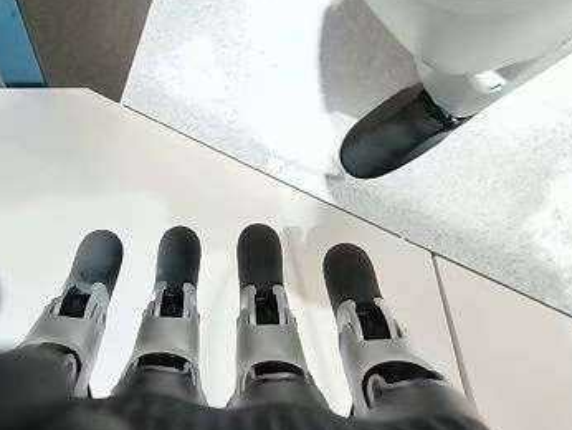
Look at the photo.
<question>Estimate the distance between the camera and the surface at (415, 108).</question>
<answer>49.7 cm</answer>
<question>Checking: how far is the surface at (460, 331) from my camera right now?</question>
<answer>32.8 cm</answer>
<question>Is the surface at (359, 65) more distant from the camera than 30 cm? Write 1 for yes and 0 for no.</question>
<answer>1</answer>
<question>In this picture, how far from the camera is the surface at (147, 98)?</question>
<answer>59.0 cm</answer>
